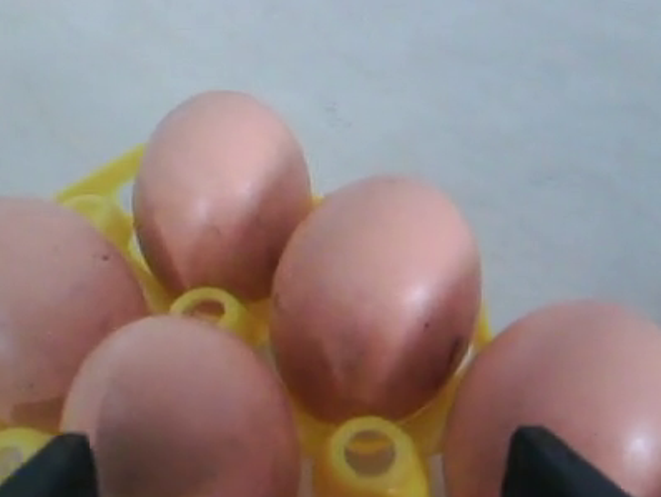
The distance from the camera to the point at (424, 88) is 0.309 m.
How much farther the point at (5, 323) is than the point at (188, 381) from the camera: 0.021 m.
The camera sees the point at (188, 68) at a depth of 0.330 m.
Measured from the camera, the point at (196, 487) is 0.130 m away.
